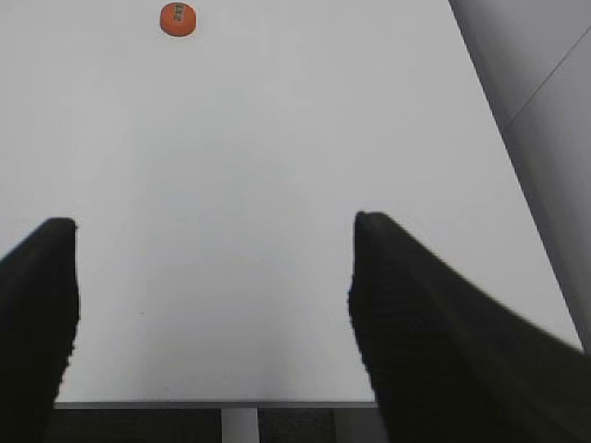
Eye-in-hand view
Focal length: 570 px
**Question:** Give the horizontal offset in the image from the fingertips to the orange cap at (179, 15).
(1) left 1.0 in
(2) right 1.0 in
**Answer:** (1) left 1.0 in

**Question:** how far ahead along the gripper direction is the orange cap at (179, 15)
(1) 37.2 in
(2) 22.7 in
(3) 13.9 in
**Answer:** (3) 13.9 in

